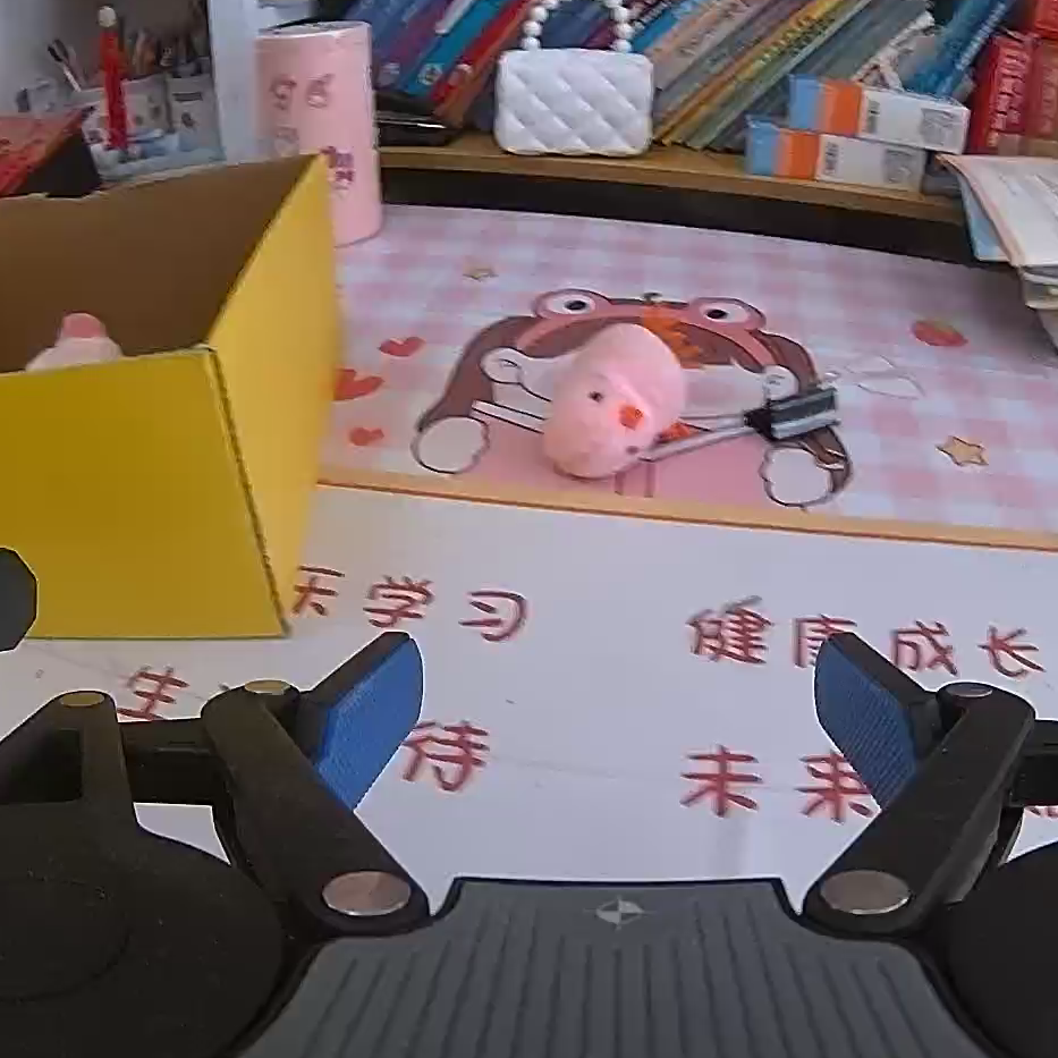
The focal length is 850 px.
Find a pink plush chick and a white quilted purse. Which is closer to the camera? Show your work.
Pink plush chick: at (621, 391), depth ≈ 36.0 cm
White quilted purse: at (559, 99), depth ≈ 63.5 cm
Comparison: 36.0 < 63.5
Answer: pink plush chick
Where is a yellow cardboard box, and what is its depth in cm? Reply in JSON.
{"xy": [149, 483], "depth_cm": 23.9}
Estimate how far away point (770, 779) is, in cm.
25.2
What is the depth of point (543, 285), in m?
0.549
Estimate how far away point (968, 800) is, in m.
0.067
